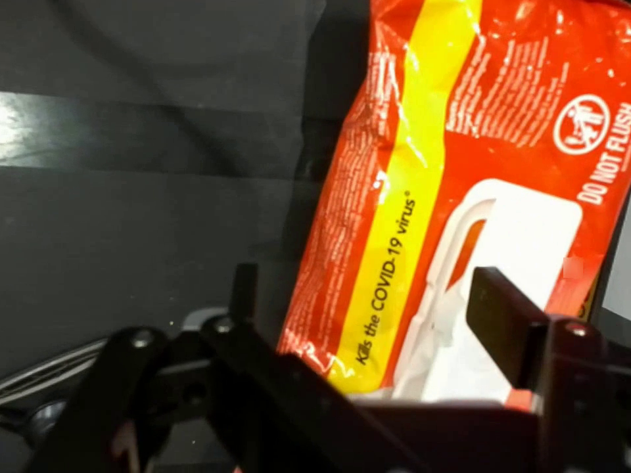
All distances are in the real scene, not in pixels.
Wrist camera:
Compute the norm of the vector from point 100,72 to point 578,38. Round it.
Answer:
Roughly 20 cm
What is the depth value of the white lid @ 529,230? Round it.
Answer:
Roughly 21 cm
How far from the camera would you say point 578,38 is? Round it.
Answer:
Roughly 20 cm
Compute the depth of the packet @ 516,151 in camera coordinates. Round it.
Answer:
Roughly 20 cm
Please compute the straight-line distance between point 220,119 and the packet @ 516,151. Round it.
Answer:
Roughly 13 cm
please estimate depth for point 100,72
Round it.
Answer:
Roughly 20 cm
